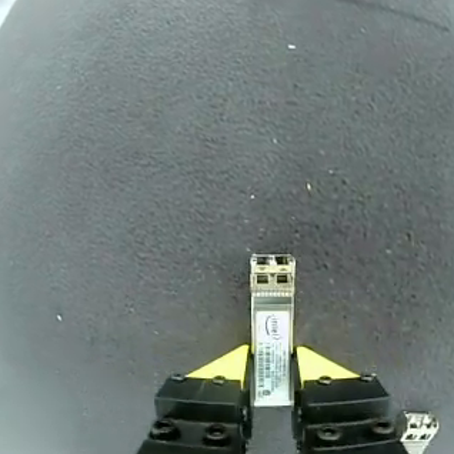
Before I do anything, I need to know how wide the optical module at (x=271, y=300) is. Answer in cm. I'd estimate 1.5 cm.
